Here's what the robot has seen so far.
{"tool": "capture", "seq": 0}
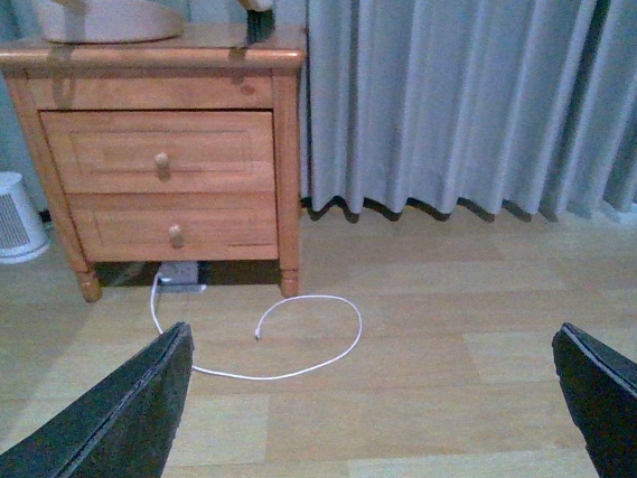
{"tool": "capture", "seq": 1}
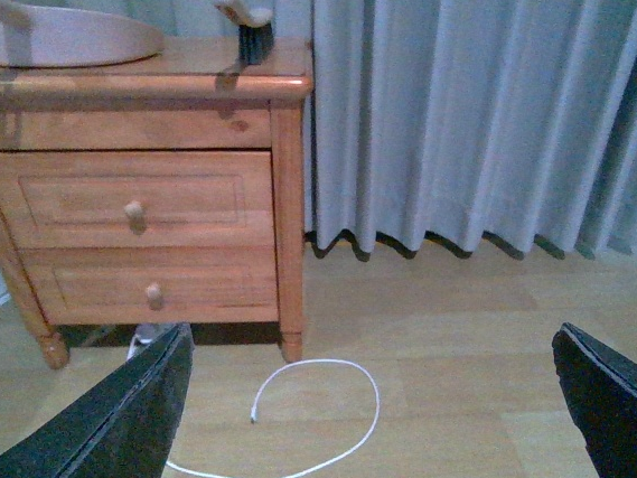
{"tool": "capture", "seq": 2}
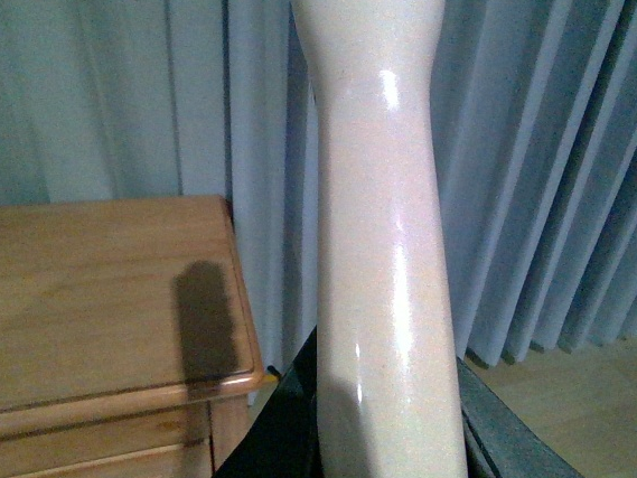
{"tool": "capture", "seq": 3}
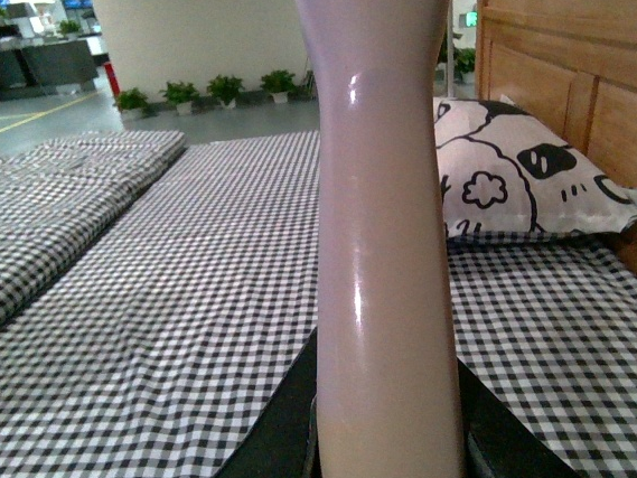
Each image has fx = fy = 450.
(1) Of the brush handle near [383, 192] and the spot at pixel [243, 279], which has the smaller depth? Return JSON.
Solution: {"result": "brush handle near [383, 192]"}
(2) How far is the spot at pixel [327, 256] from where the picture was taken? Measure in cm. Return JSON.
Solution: {"result_cm": 8.3}
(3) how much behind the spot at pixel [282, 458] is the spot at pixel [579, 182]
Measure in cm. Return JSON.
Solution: {"result_cm": 64.3}
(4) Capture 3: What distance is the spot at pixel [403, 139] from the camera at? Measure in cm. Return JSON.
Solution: {"result_cm": 8.7}
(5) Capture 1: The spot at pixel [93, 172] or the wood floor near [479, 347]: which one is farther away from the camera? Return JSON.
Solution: {"result": "wood floor near [479, 347]"}
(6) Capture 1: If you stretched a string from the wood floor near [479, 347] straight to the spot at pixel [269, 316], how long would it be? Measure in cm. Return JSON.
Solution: {"result_cm": 42.0}
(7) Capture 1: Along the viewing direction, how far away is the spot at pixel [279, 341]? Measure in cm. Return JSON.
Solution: {"result_cm": 86.3}
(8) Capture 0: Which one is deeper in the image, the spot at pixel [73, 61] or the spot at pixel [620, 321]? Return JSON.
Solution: {"result": "spot at pixel [620, 321]"}
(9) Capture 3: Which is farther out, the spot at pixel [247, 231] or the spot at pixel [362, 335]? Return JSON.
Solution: {"result": "spot at pixel [247, 231]"}
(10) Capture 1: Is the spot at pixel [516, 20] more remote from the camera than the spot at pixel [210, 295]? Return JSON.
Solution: {"result": true}
